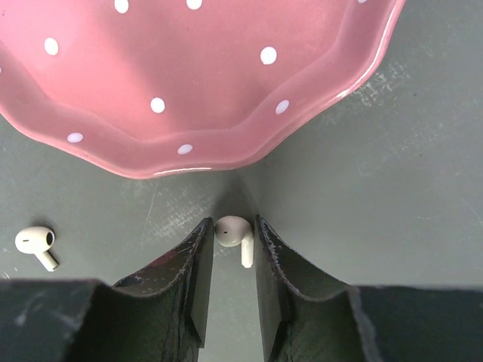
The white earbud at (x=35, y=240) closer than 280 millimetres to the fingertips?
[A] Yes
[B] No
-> A
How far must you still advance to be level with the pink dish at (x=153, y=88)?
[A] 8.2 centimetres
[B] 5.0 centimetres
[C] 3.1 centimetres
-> C
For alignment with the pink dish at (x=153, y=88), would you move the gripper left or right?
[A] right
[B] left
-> B
